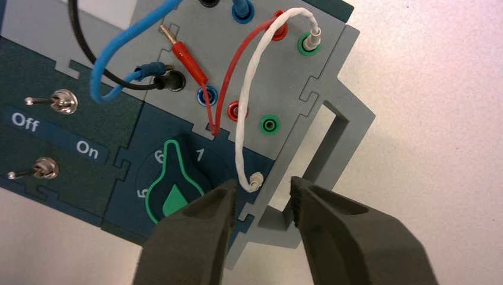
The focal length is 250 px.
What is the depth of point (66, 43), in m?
0.162
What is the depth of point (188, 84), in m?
0.167
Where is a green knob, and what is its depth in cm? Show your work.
Location: (172, 199)
Endpoints: (145, 198), (190, 163)
Size in the image = √((190 − 145)² + (198 − 163)²) = 57 px
Actual size ≈ 3.7 cm
Distance from the camera = focal length × actual size / size in the image = 250 × 3.7 / 57 = 16.2 cm
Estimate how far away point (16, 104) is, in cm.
17.4
